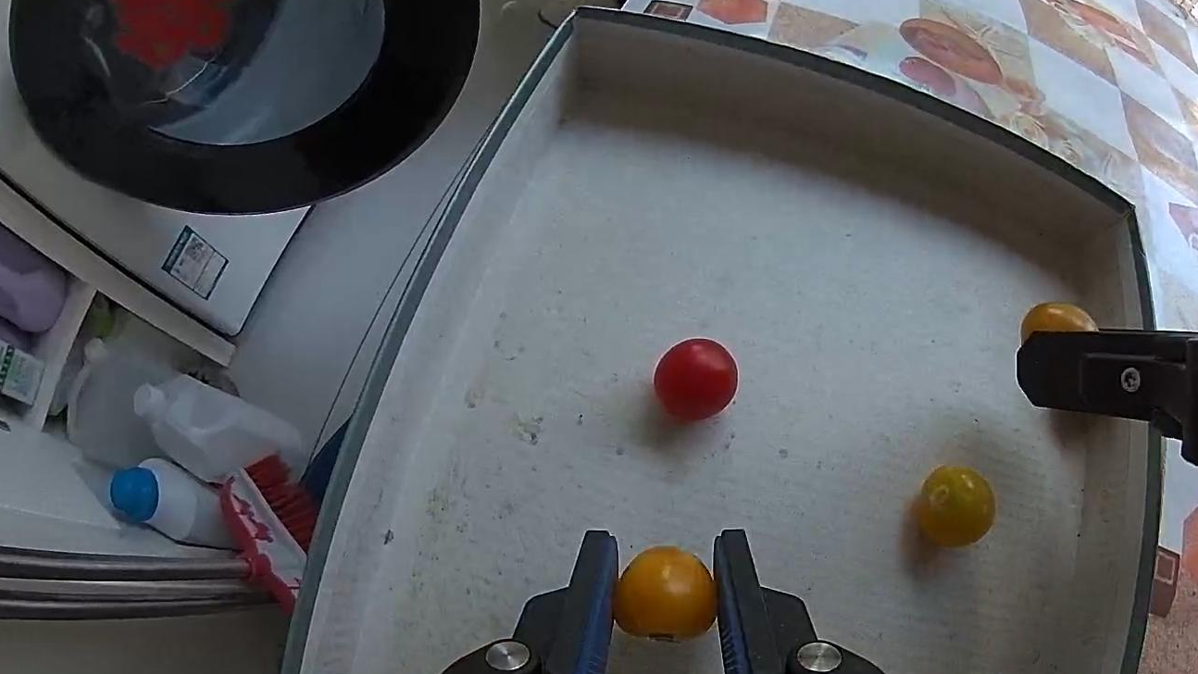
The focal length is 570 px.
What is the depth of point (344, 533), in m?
0.12
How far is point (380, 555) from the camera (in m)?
0.14
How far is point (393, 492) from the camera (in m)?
0.14
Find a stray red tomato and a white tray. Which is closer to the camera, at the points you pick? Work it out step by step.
Stray red tomato: pixel (695, 380), depth ≈ 13.5 cm
White tray: pixel (669, 183), depth ≈ 17.1 cm
Compare the depths: 13.5 < 17.1
Closer: stray red tomato
